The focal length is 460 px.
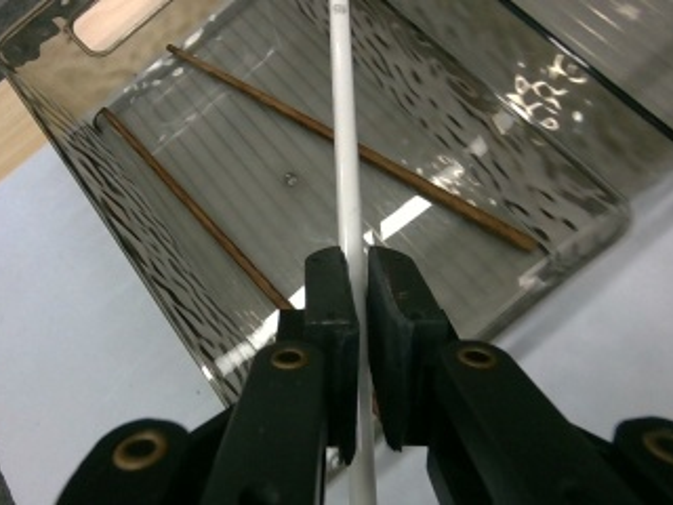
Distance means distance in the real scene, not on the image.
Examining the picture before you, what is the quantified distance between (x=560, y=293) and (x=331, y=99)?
0.163m

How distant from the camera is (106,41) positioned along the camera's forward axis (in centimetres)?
25.9

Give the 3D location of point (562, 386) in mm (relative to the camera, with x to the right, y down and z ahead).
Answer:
(107, 63, 219)

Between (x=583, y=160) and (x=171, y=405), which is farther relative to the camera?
(x=171, y=405)

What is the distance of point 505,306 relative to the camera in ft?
0.752

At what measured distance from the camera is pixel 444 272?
237 mm

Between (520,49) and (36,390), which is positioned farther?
(36,390)

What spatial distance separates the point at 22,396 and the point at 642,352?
0.333m

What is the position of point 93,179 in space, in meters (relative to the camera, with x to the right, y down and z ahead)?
(-0.115, -0.034, 0.209)

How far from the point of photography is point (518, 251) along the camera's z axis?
0.771ft

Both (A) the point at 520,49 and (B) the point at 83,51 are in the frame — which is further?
(B) the point at 83,51

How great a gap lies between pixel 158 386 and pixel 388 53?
0.704 feet

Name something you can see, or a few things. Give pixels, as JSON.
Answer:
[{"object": "chopstick", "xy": [345, 158]}]

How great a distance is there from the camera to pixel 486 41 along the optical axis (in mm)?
209

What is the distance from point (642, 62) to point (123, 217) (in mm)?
279

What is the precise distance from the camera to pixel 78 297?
0.266 metres

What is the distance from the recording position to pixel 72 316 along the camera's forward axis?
10.39 inches

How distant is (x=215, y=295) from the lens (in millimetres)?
252
